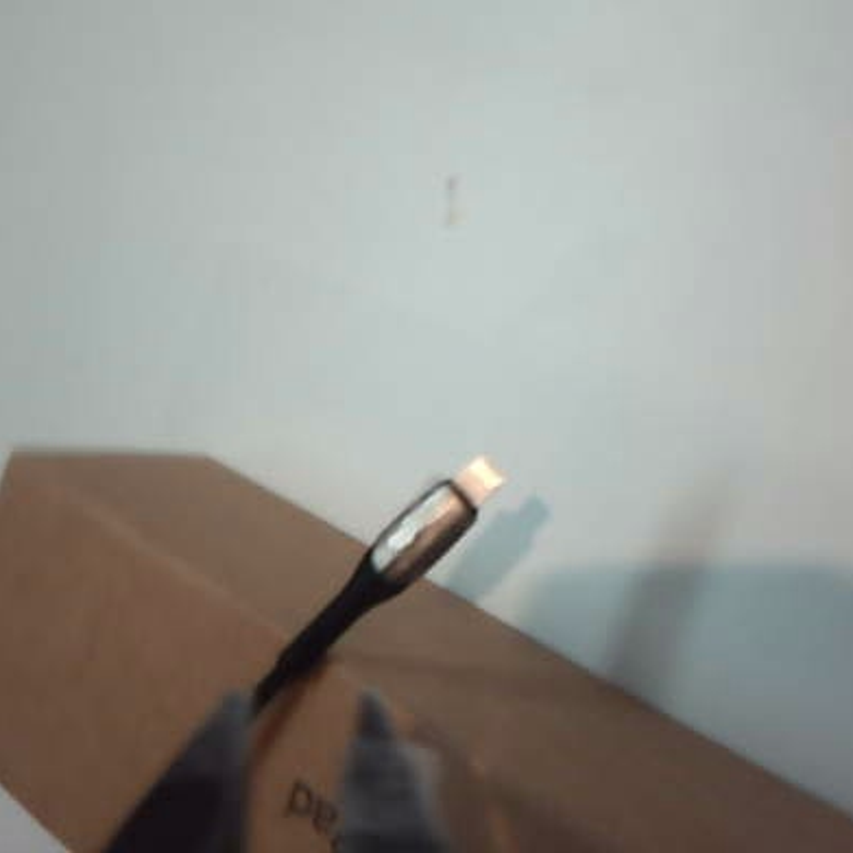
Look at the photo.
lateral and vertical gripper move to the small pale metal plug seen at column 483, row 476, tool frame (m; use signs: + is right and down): [0.024, 0.032]
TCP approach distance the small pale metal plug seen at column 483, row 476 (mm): 82
